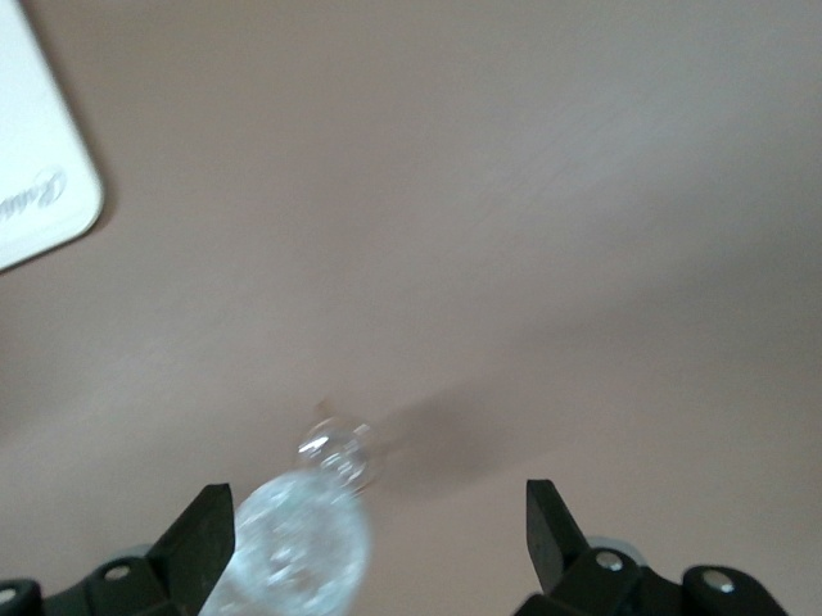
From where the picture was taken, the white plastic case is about 16.2 in away.
